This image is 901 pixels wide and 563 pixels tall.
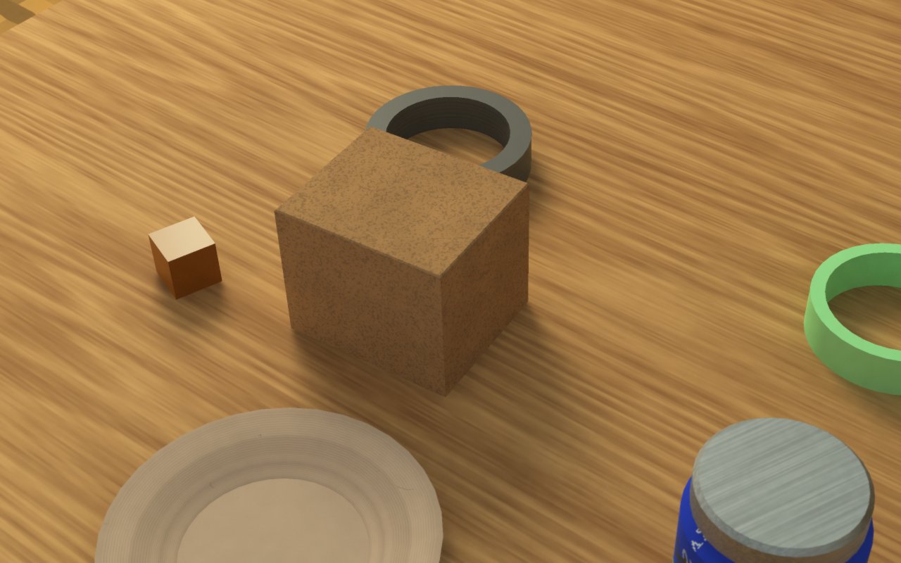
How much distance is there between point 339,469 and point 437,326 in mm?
84

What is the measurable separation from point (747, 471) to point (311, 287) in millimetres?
306

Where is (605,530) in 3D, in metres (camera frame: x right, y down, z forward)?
(0.072, 0.116, 0.647)

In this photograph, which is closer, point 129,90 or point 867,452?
point 867,452

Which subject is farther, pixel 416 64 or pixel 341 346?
pixel 416 64

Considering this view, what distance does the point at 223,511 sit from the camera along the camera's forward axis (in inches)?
25.86

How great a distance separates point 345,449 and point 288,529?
0.049 m

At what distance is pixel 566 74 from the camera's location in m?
0.931

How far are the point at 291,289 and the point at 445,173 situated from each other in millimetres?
103

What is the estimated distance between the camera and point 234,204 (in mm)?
837

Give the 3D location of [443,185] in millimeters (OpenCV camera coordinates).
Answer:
(-4, -49, 709)

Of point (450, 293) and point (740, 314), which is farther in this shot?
point (740, 314)

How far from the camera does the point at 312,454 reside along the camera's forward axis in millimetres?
674

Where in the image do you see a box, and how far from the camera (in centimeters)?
(405, 257), 66.8 centimeters

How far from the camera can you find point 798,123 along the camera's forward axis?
882mm

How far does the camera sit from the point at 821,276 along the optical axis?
738 millimetres

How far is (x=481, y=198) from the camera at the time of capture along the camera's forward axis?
2.299ft

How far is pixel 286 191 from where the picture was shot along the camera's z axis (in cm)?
84.4
